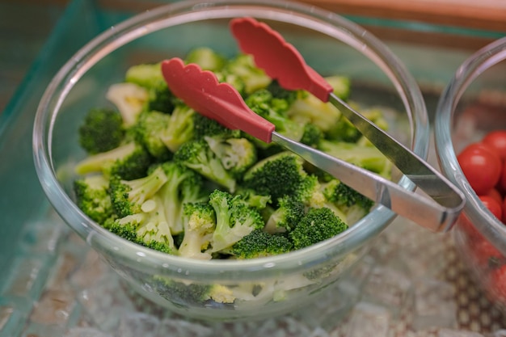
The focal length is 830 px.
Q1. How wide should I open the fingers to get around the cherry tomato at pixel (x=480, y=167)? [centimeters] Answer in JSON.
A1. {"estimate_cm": 2.9}

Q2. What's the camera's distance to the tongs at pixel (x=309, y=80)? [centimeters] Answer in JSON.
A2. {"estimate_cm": 50.9}

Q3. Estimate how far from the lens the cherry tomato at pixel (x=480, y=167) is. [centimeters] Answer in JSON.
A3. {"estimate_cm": 49.9}

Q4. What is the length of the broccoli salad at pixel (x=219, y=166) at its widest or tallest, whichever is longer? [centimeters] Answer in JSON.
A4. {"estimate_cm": 18.5}

